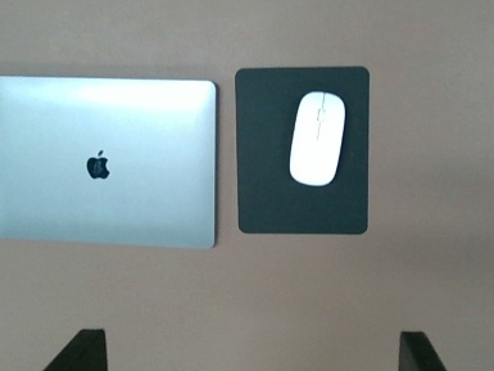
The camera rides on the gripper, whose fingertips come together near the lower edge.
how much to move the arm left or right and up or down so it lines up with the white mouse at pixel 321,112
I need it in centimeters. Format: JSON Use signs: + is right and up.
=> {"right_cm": 5.4, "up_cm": 9.1}
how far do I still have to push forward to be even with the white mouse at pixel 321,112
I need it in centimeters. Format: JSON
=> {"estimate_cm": 42.9}
